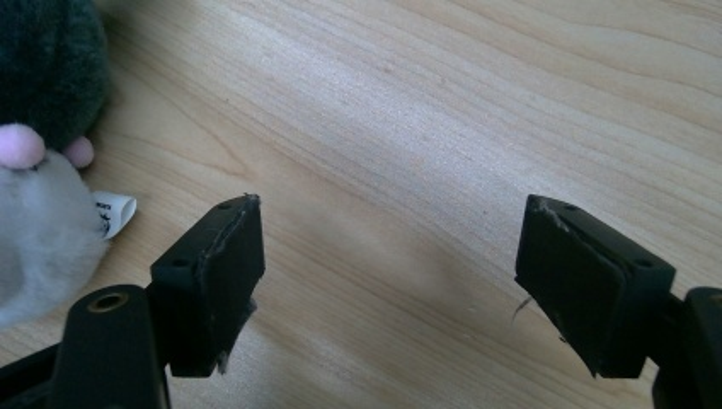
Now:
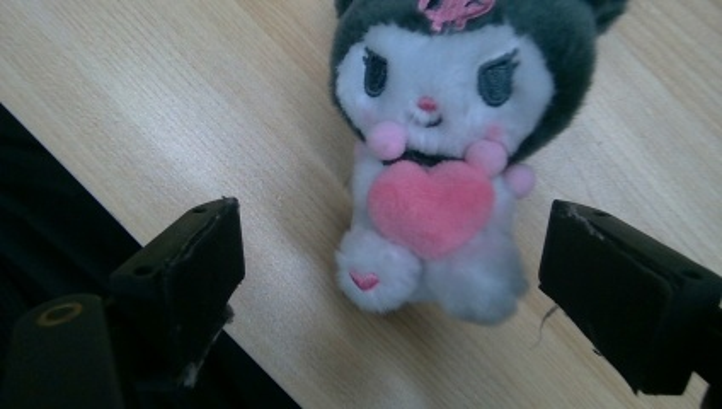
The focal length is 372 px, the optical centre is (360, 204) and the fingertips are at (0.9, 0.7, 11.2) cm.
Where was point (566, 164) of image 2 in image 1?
[195, 130]
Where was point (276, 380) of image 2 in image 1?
out of view
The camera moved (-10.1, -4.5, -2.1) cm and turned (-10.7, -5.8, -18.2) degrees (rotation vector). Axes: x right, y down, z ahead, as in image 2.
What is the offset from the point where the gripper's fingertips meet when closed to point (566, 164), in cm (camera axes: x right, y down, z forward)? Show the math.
Same point in image 1: (195, 130)
Lens distortion: small
With the camera's turn undone = (195, 130) rotated by (10.7, 5.8, 18.2) degrees = (271, 15)
Disparity in x = 271 - 566 = -295 px
Pixels from centre = 271 - 360 = -89 px
Depth = (focal length * move right - pixels from centre * move ahead) / disparity = (372 * (-10.1) - (-89) * (-2.1)) / (-295) = (-3757.2 - 186.9) / (-295) = -3944.1 / (-295) = 13.4 cm
Right of the camera = (x - centre x) * depth / focal length = (566 - 360) * 13.4 / 372 = 7.4 cm
Down from the camera = (y - centre y) * depth / focal length = (164 - 204) * 13.4 / 372 = -1.4 cm
From the fingertips = (right, down, depth) - fingertips = (7.4, -1.4, 13.4) - (0.9, 0.7, 11.2) = (6.5, -2.1, 2.2) cm
Would the fingertips close on that exact spot? no
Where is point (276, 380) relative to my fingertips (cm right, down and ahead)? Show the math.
Same point in image 1: out of view, so can't triangulate
Depth: about 14.9 cm
Right of the camera = (x - centre x) * depth / focal length = (276 - 360) * 14.9 / 372 = -3.4 cm
Down from the camera = (y - centre y) * depth / focal length = (380 - 204) * 14.9 / 372 = 7.0 cm
From the fingertips = (right, down, depth) - fingertips = (-3.4, 7.0, 14.9) - (0.9, 0.7, 11.2) = (-4.3, 6.3, 3.7) cm
Would the fingertips close on that exact spot? no
